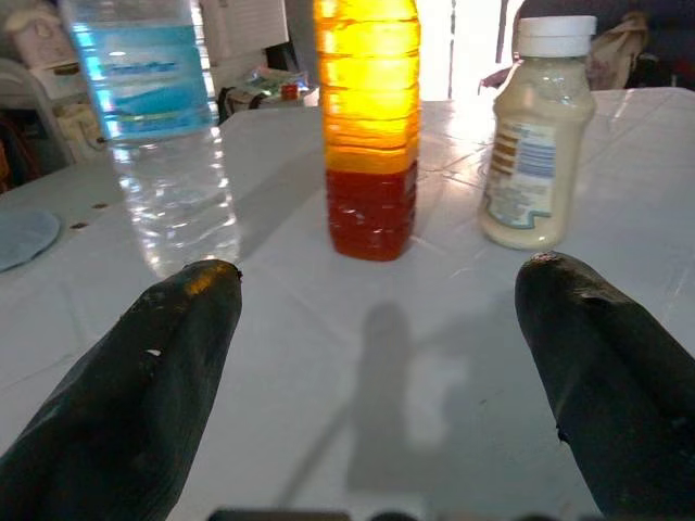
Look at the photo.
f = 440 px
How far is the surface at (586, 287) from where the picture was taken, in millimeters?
81 mm

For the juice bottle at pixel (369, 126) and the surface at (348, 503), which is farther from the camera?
the juice bottle at pixel (369, 126)

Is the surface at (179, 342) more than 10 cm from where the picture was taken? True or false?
false

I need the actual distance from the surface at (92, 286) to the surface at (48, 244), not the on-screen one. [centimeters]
73.3 cm

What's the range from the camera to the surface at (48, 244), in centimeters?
87.6 cm

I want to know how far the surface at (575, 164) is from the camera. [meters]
0.262 m

